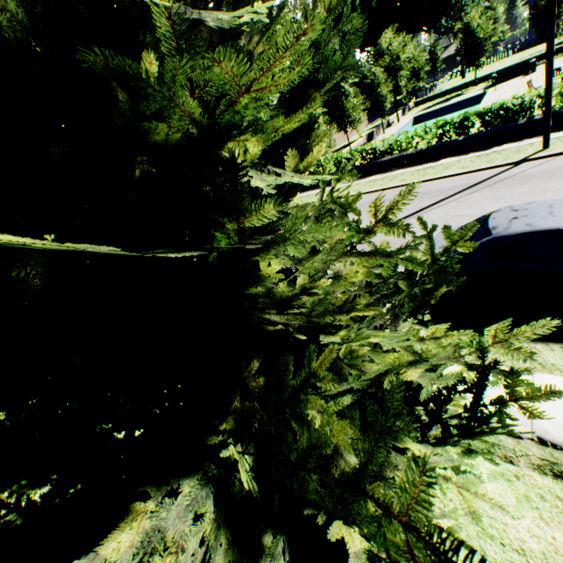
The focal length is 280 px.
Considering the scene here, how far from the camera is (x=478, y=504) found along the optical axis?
11.0 feet

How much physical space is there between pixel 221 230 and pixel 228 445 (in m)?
1.29

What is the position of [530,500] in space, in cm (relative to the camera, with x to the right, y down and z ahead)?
(283, 250, 321)

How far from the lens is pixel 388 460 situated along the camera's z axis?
6.13ft

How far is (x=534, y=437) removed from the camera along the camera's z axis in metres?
3.68

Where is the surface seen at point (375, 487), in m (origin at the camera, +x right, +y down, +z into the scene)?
(0.58, 1.27, 1.74)

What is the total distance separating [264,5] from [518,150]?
51.6 feet

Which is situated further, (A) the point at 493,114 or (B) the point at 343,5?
(A) the point at 493,114

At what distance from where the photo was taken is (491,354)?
191 inches

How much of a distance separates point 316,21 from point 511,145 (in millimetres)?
17104

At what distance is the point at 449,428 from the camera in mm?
2029

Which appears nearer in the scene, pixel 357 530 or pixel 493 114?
pixel 357 530

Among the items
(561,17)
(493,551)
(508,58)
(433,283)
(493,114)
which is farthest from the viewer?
(508,58)

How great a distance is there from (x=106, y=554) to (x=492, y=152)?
1758cm

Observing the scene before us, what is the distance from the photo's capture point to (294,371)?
2.27 metres

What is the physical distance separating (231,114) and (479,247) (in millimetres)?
5755

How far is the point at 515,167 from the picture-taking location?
439 inches

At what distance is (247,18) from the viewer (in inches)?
49.3

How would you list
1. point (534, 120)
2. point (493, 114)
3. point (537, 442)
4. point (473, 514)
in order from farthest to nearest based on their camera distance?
point (493, 114) > point (534, 120) > point (537, 442) > point (473, 514)

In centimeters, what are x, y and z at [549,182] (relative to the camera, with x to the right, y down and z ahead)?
(871, -322, 916)

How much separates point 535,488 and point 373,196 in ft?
44.2

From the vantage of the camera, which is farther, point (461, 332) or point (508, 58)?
point (508, 58)

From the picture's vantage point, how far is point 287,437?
4.42 ft
